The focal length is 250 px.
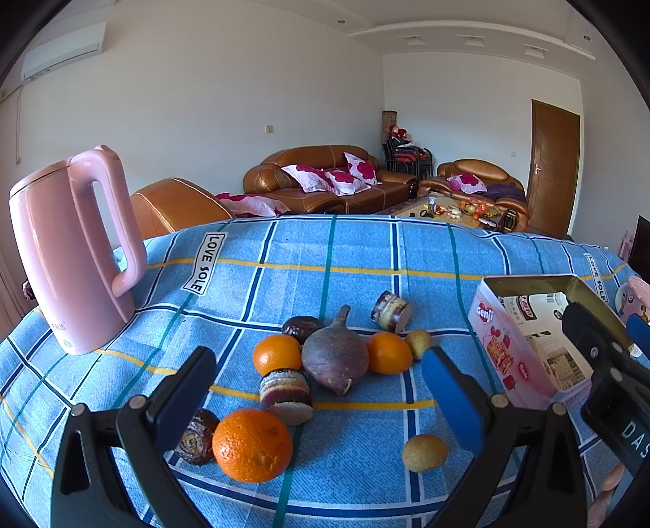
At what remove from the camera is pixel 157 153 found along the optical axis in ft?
5.100

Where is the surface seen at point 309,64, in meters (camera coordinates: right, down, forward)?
(-0.099, -2.635, 2.227)

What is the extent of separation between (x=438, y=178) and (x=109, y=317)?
357.1 centimetres

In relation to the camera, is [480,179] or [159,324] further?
[480,179]

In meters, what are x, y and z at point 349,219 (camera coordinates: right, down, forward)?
(0.041, -0.075, 0.314)

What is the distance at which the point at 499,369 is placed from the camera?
0.162 meters

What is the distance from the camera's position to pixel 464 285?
257 mm

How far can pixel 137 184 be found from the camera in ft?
4.985

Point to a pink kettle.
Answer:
(69, 251)

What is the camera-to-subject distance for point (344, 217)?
1.052ft

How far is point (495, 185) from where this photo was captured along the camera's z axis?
98.36 inches

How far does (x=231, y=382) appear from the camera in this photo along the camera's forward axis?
0.179 m

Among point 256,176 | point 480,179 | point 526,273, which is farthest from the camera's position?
point 480,179

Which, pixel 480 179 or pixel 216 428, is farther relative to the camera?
pixel 480 179

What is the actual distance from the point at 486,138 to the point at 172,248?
4.245m

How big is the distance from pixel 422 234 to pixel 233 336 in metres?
0.248

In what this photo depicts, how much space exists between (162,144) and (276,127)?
4.075 ft

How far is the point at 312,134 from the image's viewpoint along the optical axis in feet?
8.819

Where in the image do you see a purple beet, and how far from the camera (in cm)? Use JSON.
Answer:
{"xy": [335, 355], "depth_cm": 15.5}
